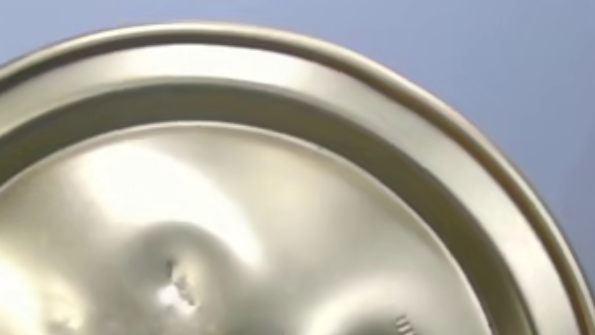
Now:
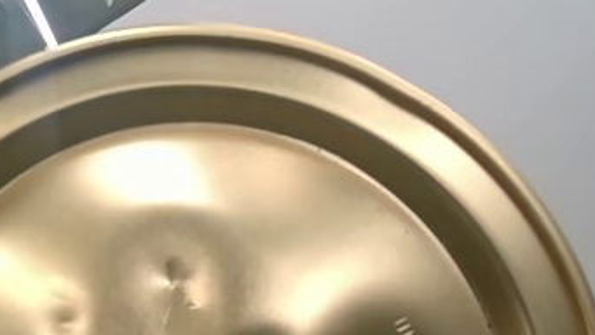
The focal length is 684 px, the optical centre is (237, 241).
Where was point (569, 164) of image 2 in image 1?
out of view
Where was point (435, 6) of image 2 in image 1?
out of view
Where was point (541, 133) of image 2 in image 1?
out of view
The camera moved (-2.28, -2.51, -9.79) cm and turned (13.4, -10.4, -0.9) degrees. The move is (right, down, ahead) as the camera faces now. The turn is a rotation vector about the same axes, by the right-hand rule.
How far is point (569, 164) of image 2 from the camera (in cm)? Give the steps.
Match in image 1: out of view, so can't triangulate
Estimated depth ≈ 49.1 cm
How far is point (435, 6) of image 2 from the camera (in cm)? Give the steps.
Match in image 1: out of view, so can't triangulate
Estimated depth ≈ 49.2 cm
